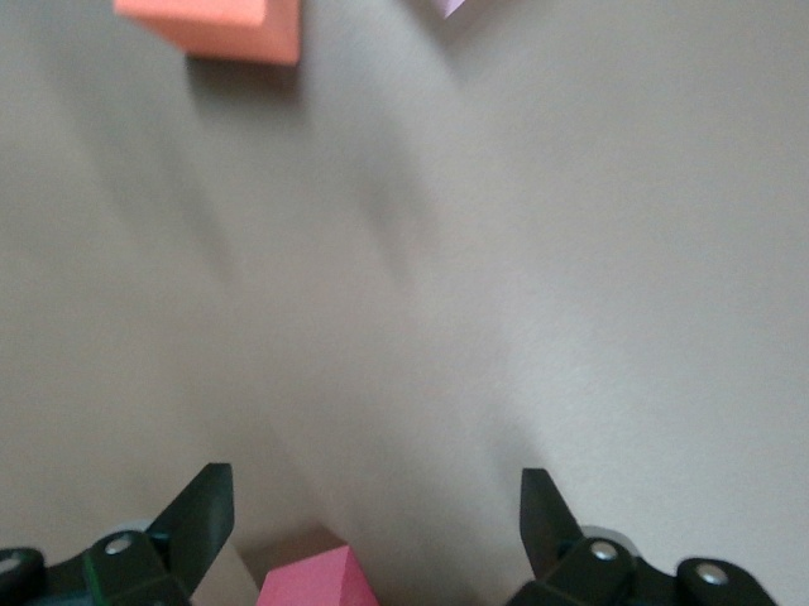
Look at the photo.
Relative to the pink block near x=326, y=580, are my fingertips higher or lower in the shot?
higher
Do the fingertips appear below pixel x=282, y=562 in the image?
no
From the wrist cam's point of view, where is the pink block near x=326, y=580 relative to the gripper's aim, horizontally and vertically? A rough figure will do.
left by 39 mm, then down by 112 mm
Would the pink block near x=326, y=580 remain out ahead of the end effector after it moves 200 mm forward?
no
